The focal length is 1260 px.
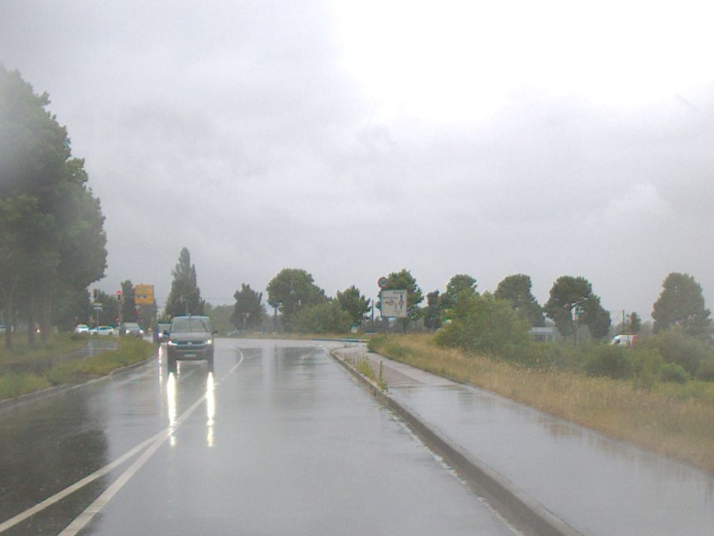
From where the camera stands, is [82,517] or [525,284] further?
[525,284]

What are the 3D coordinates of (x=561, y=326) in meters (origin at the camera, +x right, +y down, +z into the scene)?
(2.20, 0.61, 13.65)

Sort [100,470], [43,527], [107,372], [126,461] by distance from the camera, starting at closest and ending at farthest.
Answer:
[43,527]
[100,470]
[126,461]
[107,372]

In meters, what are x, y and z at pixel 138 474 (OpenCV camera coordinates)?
(-2.20, 1.99, 12.57)

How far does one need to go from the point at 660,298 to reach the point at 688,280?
1.12 feet

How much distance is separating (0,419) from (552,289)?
14.8 meters

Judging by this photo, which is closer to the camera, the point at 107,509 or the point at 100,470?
the point at 107,509

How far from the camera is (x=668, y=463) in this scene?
523 inches

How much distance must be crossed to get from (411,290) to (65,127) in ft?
87.6

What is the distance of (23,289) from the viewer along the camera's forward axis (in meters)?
66.5

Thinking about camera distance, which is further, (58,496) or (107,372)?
(107,372)

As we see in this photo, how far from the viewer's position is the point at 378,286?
71.6 m

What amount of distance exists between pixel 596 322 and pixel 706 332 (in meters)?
1.14

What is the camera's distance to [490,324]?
197 feet

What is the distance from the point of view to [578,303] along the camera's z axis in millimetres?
13578

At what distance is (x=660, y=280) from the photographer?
13.5m

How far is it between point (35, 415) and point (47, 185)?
24056mm

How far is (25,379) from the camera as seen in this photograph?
26807 mm

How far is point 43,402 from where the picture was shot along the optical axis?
2904 cm

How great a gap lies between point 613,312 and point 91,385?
30.2m

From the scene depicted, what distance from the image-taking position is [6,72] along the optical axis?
50.1 meters

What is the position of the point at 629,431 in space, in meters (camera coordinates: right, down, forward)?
(3.25, 1.86, 15.05)

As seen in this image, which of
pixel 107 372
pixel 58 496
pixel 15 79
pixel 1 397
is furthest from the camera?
pixel 15 79
